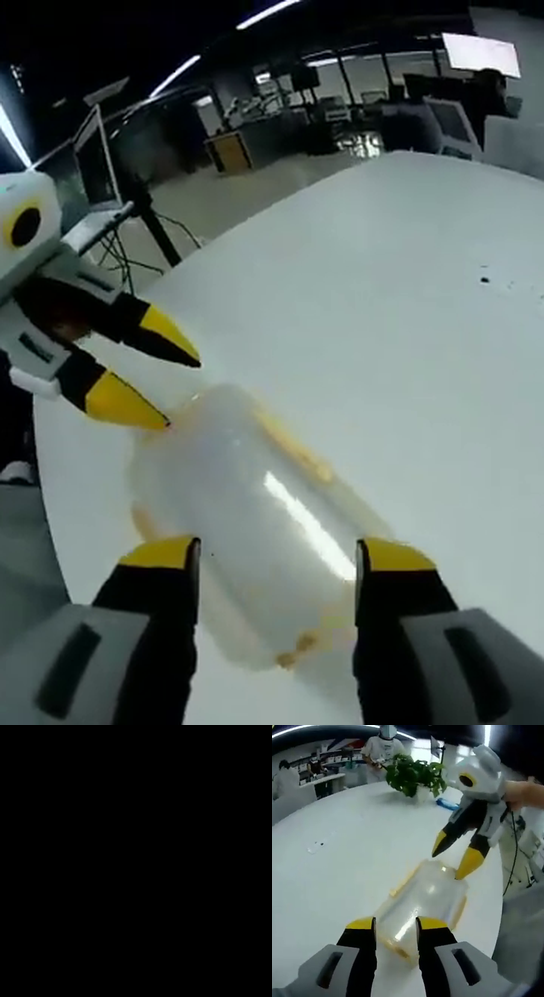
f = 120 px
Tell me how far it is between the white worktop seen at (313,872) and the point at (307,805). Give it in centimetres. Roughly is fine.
Approximately 74 cm.
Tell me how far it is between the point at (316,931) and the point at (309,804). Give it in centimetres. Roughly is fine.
Approximately 92 cm.
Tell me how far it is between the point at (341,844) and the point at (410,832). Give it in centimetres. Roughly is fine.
Approximately 23 cm.
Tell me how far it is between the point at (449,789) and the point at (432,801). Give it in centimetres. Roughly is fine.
Approximately 84 cm.
